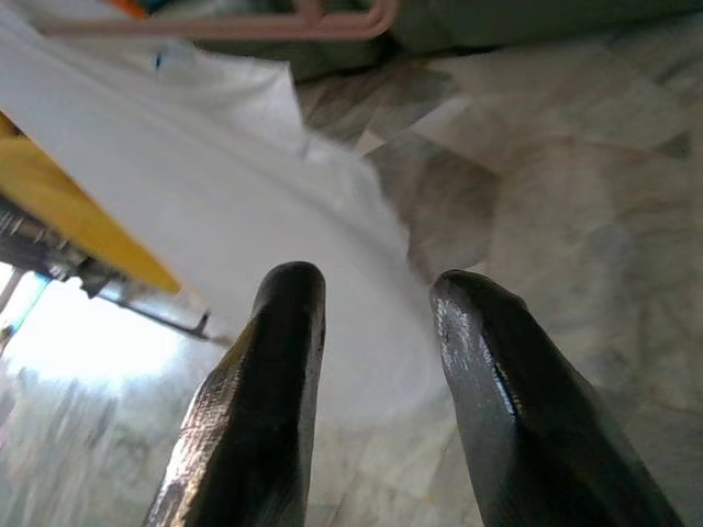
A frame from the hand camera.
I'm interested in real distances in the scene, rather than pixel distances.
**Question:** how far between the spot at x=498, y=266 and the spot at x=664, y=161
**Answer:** ~344 millimeters

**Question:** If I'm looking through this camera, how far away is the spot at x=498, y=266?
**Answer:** ~862 millimeters

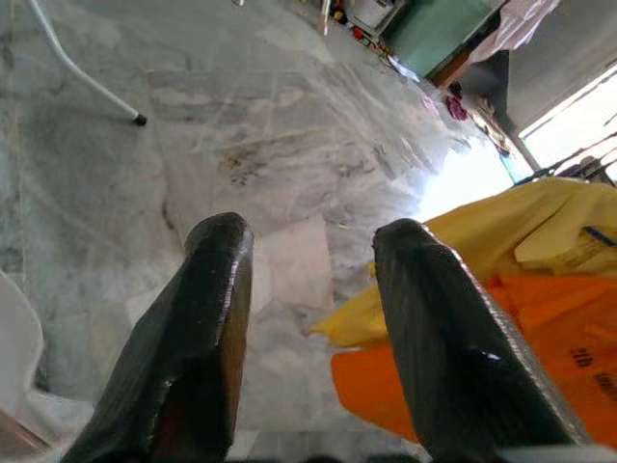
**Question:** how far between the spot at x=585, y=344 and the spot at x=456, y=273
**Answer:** ~560 millimeters

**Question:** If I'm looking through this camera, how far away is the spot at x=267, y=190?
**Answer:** ~1192 millimeters

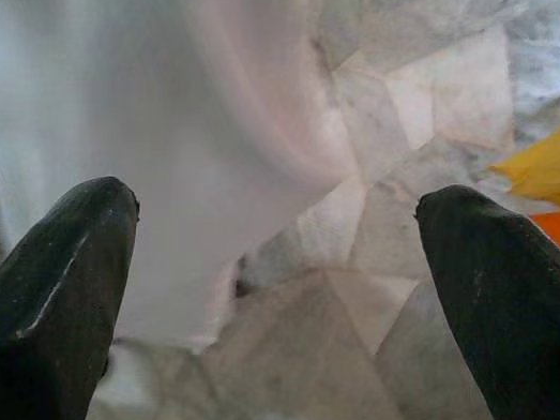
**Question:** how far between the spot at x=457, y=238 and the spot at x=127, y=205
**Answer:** ~69 millimeters

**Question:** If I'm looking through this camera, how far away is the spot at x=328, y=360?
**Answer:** ~757 millimeters

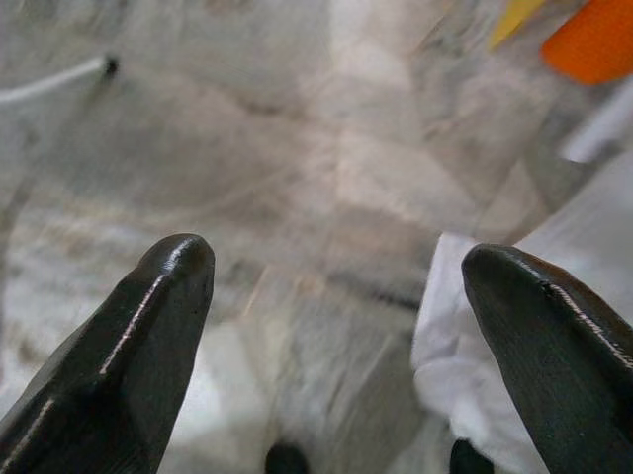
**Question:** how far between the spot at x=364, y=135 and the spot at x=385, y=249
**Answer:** ~235 millimeters

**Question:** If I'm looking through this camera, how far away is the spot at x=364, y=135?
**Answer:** ~797 millimeters

